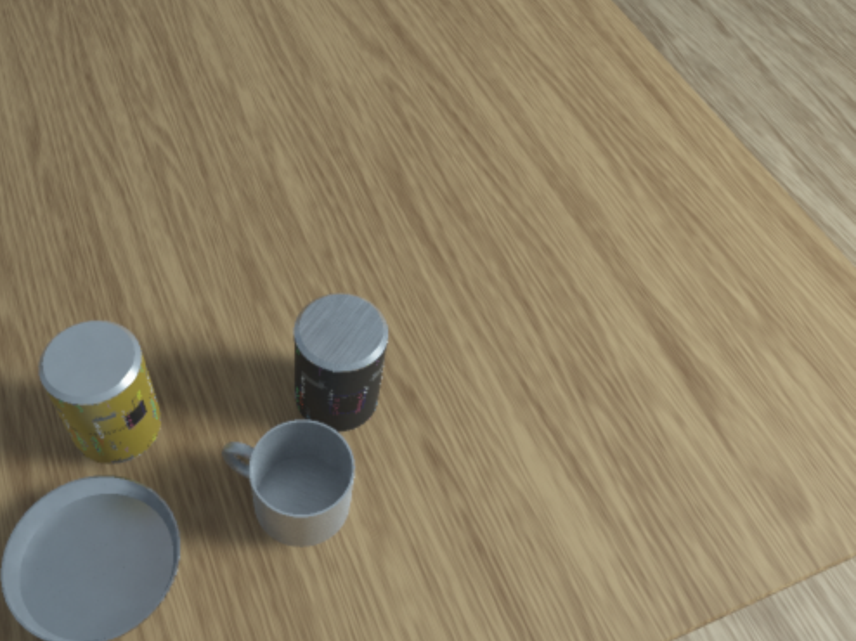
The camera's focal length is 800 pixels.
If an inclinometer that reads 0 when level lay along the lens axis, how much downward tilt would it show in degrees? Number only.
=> 54
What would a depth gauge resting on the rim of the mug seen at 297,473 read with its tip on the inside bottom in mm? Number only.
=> 62
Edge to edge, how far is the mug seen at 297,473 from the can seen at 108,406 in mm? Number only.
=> 66
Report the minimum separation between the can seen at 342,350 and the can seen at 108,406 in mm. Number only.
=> 116
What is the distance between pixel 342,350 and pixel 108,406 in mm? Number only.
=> 177
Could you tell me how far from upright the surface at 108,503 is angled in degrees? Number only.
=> 89
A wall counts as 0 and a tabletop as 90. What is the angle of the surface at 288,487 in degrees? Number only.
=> 90
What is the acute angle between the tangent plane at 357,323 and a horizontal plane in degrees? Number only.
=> 0
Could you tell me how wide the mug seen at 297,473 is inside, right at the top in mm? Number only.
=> 76
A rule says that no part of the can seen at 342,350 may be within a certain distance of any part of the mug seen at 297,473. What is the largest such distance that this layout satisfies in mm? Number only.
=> 25
